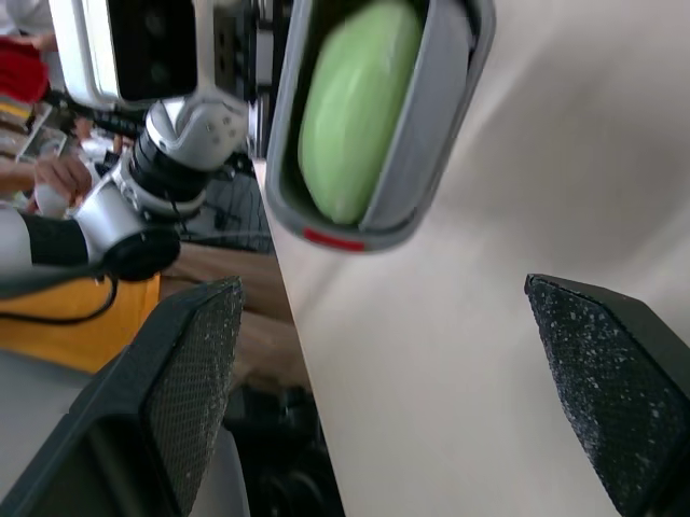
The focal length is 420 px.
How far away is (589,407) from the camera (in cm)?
7.8

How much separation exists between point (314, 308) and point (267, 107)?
16.1 cm

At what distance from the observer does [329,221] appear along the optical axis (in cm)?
10.2

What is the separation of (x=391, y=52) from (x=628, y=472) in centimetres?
8.5

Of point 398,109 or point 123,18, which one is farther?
point 123,18

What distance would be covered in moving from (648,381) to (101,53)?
17.0 cm

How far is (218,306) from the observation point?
0.08 metres

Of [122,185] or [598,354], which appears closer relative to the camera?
[598,354]

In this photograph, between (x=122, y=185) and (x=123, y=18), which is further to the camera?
(x=122, y=185)

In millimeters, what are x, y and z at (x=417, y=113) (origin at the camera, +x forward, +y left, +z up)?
(85, -14, 29)

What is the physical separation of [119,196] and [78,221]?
4.3 centimetres

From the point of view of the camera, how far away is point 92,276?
341mm

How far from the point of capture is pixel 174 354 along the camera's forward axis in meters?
0.06

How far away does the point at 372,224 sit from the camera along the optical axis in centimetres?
9.9

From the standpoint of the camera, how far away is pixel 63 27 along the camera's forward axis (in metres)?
0.14

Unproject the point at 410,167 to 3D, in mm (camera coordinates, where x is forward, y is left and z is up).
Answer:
(92, -14, 20)

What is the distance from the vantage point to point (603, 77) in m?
0.16

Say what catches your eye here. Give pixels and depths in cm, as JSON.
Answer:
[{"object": "green soap bar", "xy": [356, 108], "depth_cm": 8.6}]
